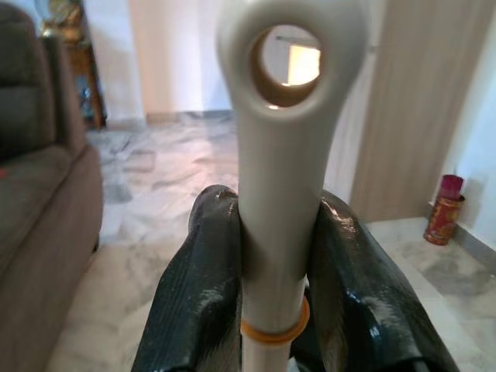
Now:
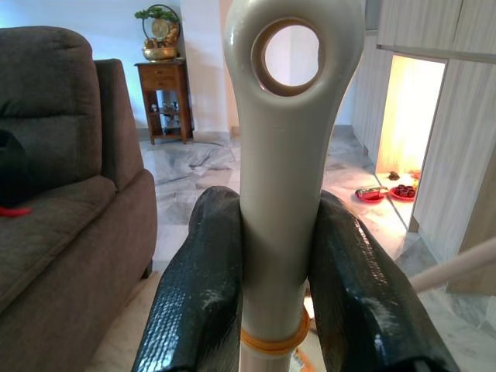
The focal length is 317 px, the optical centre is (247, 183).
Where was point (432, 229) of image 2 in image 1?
[331, 180]
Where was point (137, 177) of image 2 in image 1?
[85, 150]
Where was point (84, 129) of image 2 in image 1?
[39, 101]
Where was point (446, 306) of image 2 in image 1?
hidden
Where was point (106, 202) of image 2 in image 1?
[67, 169]
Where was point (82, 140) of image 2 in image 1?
[37, 112]
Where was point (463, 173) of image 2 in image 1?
[350, 132]
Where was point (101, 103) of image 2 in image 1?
[49, 78]
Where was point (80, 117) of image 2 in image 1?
[33, 90]
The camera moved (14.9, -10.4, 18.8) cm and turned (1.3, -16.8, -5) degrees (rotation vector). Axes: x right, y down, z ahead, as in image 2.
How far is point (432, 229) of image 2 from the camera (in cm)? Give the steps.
In image 1: (331, 180)
Lens distortion: small
Corrected for the turn = (331, 180) rotated by (-1.3, 16.8, 5) degrees = (442, 200)
Disparity in y = 200 - 229 = -29 px
Pixels from centre = 200 - 183 = 17 px
Depth = (focal length * move down - pixels from centre * move ahead) / disparity = (317 * (-10.4) - 17 * 18.8) / (-29) = (-3296.8 - 319.6) / (-29) = -3616.4 / (-29) = 124.7 cm
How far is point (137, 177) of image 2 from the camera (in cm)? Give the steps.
In image 1: (85, 150)
Lens distortion: small
Corrected for the turn = (85, 150) rotated by (-1.3, 16.8, 5) degrees = (192, 151)
Disparity in x = 192 - 137 = 55 px
Pixels from centre = 192 - 247 = -55 px
Depth = (focal length * move right - pixels from centre * move ahead) / disparity = (317 * 14.9 - (-55) * 18.8) / 55 = (4723.3 - (-1034)) / 55 = 5757.3 / 55 = 104.7 cm
